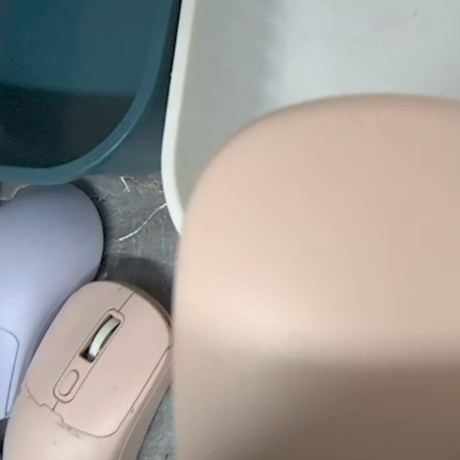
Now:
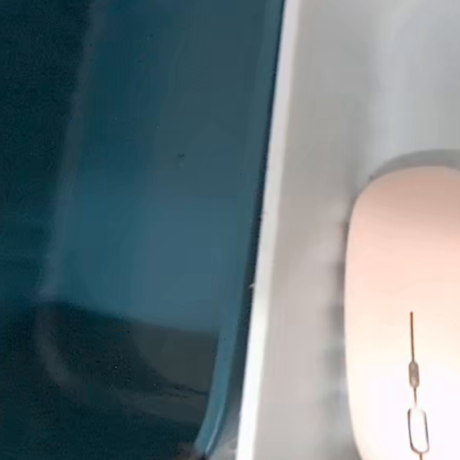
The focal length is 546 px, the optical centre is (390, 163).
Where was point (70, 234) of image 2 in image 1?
[10, 23]
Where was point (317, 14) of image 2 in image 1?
out of view
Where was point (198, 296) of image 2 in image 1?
[133, 66]
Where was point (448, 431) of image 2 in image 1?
hidden
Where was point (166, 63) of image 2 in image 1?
out of view
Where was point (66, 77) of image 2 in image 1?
out of view
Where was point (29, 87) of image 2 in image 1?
out of view
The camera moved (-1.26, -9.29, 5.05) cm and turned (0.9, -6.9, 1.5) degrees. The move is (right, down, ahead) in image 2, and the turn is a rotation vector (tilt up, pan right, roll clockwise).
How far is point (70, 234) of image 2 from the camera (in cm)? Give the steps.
Same point in image 1: (10, 23)
Lens distortion: small, but non-square pixels can throw off triangulation
Depth by eye ≈ 26.5 cm
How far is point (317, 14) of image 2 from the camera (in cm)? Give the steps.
Same point in image 1: out of view, so can't triangulate
Depth by eye ≈ 17.5 cm
